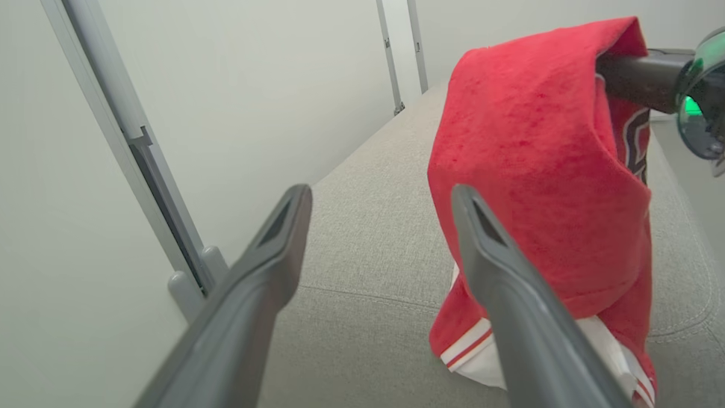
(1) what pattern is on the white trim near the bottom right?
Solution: stripes
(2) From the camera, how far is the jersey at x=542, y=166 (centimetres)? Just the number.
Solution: 15.1
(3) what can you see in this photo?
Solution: a red garment with white trim draped over a dark bar, a grey textured surface, pale wall panels and two grey gripper fingers.
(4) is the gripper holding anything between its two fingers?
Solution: no, nothing between them
